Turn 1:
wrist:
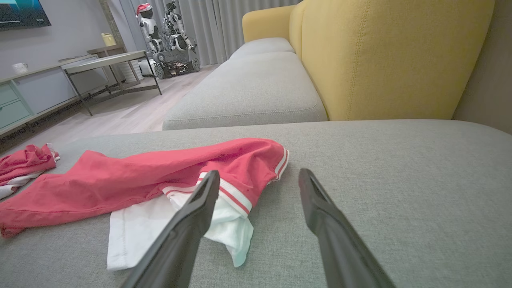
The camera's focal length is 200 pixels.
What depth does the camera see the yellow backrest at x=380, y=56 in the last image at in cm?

About 44.2 cm

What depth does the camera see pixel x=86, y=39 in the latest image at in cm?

About 252.1 cm

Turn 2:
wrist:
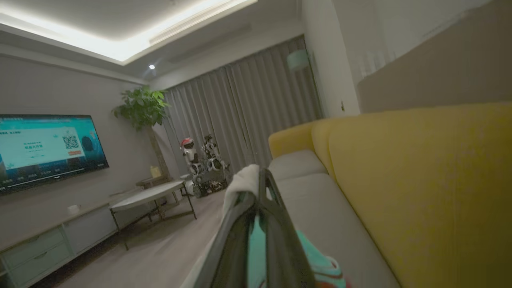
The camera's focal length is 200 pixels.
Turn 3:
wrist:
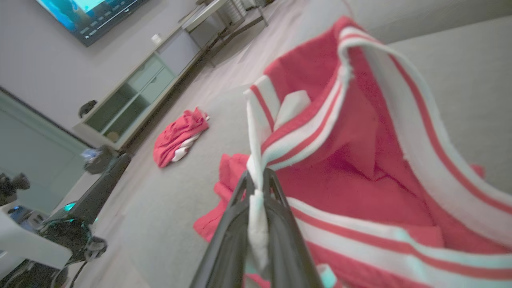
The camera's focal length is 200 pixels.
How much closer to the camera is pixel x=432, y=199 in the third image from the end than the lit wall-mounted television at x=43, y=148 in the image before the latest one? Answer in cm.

171.5 cm

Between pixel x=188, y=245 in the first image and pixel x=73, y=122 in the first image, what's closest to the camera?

Pixel x=188, y=245 in the first image

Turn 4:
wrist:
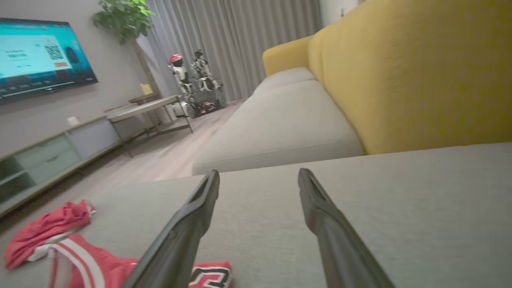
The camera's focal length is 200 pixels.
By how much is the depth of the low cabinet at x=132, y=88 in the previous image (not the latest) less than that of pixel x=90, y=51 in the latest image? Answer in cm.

61.3 cm

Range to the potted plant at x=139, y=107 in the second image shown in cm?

About 304.7 cm

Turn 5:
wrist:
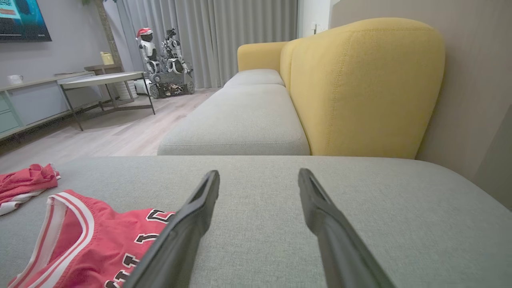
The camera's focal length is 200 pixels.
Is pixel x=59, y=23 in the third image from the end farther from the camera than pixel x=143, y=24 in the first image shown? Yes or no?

No

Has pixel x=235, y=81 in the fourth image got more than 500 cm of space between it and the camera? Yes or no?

No

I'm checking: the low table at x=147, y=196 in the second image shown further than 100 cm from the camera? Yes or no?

Yes

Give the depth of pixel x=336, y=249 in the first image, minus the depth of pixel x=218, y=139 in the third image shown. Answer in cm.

-32.9 cm

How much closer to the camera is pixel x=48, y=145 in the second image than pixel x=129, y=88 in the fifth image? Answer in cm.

99.4 cm

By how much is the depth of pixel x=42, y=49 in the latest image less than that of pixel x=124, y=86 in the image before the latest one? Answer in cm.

86.2 cm

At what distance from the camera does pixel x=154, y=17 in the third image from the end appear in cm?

About 229.2 cm

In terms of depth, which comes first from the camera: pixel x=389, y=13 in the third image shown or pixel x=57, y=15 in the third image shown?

Pixel x=389, y=13 in the third image shown

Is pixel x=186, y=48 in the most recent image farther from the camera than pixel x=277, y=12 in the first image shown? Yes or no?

Yes

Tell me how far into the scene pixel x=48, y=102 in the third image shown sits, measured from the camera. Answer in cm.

About 166.6 cm

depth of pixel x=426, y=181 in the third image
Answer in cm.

About 11.9 cm

